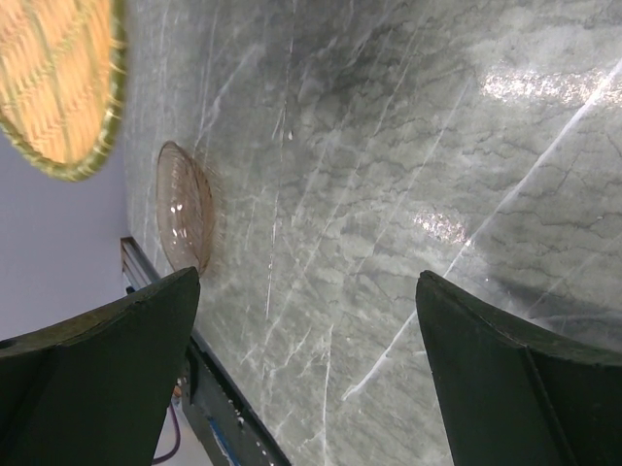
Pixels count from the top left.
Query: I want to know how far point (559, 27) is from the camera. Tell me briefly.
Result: 12.5 centimetres.
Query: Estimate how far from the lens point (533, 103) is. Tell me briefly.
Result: Depth: 13.4 centimetres.
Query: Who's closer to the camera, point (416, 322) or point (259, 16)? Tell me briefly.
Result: Pretty sure it's point (416, 322).
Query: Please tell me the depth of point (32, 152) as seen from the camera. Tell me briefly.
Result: Close to 20.8 centimetres.
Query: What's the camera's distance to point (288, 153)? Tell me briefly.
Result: Close to 26.0 centimetres.
